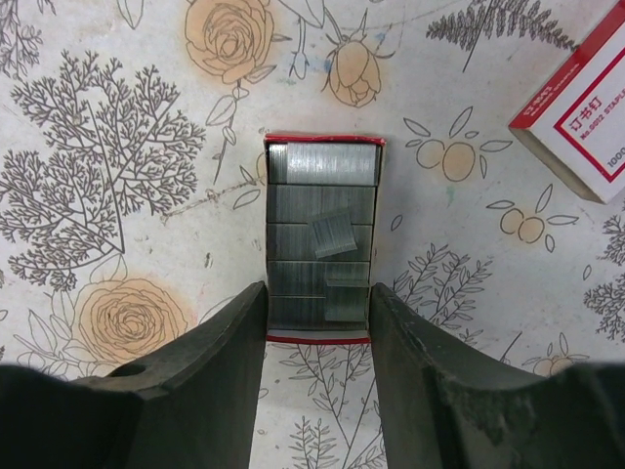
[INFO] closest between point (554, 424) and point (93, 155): point (554, 424)
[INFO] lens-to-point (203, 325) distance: 4 inches
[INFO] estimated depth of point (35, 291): 6 inches
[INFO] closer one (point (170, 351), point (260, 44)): point (170, 351)
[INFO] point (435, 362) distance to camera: 3 inches
